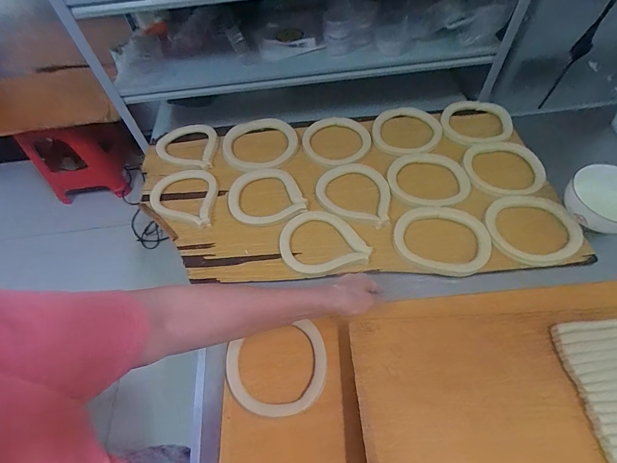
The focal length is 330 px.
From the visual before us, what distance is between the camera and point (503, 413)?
0.458 m

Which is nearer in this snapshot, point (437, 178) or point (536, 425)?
point (536, 425)

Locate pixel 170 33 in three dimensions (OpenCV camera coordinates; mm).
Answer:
(-588, -844, 1423)

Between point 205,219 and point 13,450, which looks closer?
point 13,450

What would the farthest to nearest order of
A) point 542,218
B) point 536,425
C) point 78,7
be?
1. point 78,7
2. point 542,218
3. point 536,425

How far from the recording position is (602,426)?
44.4 cm

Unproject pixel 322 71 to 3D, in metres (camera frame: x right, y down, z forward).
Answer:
(0.059, -0.681, 1.418)

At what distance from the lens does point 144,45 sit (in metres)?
1.469

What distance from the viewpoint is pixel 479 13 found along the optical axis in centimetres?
132.8

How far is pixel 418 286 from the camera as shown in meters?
0.629

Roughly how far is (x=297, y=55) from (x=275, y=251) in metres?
1.137

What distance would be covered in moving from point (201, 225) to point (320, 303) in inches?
14.45

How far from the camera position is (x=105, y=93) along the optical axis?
1471 mm

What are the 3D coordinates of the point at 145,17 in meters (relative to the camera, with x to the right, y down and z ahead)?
(-0.671, -0.880, 1.368)

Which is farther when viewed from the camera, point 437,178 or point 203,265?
point 437,178

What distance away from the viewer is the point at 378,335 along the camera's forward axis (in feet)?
1.703

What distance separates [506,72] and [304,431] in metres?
1.730

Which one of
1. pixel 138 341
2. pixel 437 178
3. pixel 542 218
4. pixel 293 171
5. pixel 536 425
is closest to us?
pixel 138 341

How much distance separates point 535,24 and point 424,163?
1.136m

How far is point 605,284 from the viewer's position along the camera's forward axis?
578 millimetres

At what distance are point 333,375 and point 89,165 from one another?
7.072 feet

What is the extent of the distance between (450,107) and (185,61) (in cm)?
111.7

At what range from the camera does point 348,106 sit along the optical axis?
1632 mm
